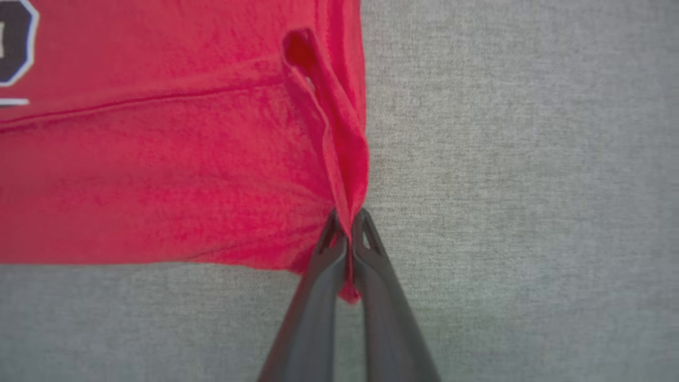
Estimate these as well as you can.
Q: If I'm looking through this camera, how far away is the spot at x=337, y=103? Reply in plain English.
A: 0.096 meters, roughly.
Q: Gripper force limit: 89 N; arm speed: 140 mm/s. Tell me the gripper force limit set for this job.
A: The gripper force limit is 89 N.
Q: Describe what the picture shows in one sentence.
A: A dark two-fingered gripper pinches the corner of a red piece of fabric with a black and white design, lying on a plain grey-green woven surface.
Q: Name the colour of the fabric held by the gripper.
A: Bright pinkish red
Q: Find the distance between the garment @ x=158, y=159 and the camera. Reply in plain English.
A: I'd estimate 0.100 meters.
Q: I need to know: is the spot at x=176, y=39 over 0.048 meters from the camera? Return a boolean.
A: true
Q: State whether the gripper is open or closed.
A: The gripper is closed, pinching some fabric between its tips.
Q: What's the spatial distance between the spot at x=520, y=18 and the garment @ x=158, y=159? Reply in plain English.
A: The distance is about 0.160 meters.
